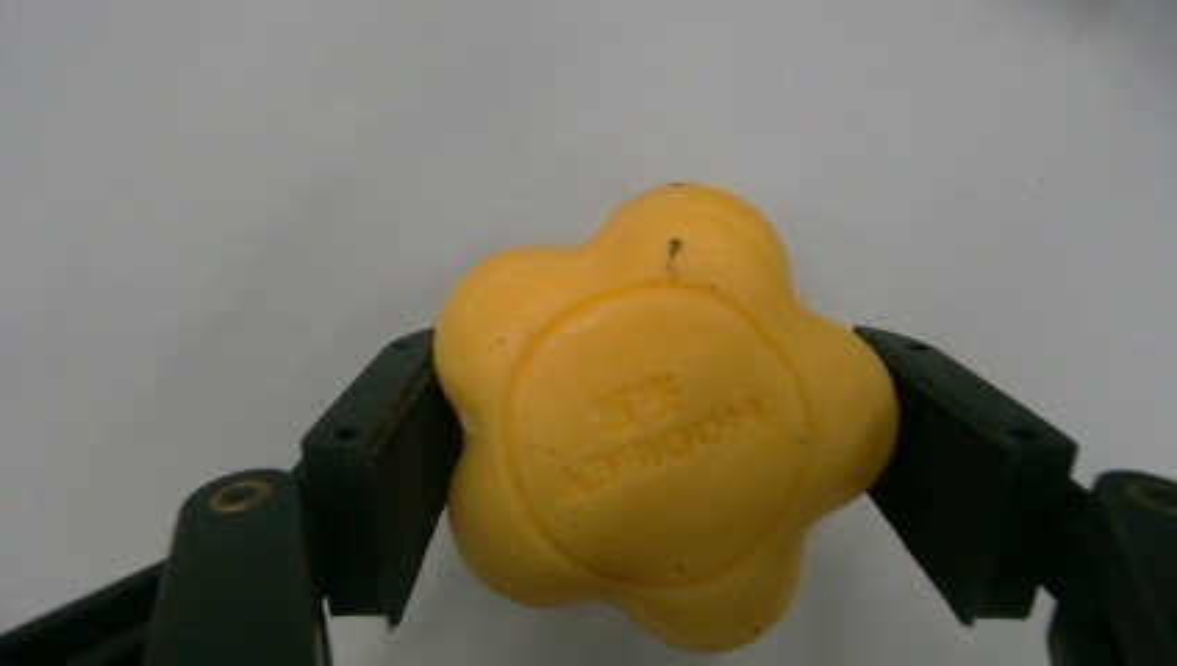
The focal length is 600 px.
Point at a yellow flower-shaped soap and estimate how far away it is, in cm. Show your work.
Position in the image: (675, 409)
Edge pixels: (505, 255), (787, 602)
Apparent size = √((787 - 505)² + (602 - 255)²) = 447 px
True size ≈ 5.6 cm
Depth = focal length · true size / apparent size = 600 · 5.6 / 447 = 7.5 cm
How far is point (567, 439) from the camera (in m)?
0.069
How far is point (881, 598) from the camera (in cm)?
11.9
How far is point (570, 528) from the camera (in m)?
0.070
